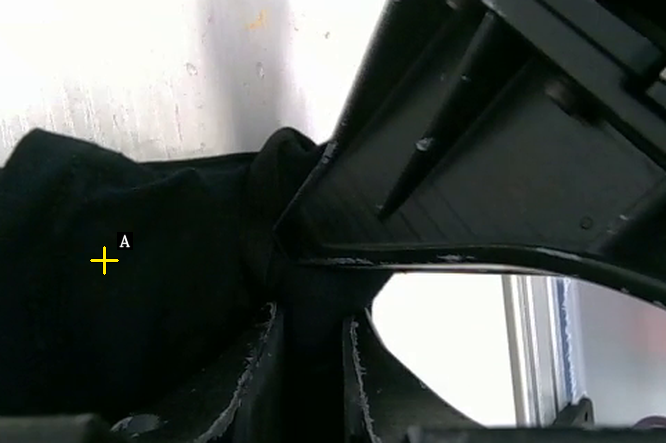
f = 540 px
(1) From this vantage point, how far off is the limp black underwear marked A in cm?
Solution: 11.0 cm.
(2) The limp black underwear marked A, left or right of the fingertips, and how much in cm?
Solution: Left by 4.2 cm.
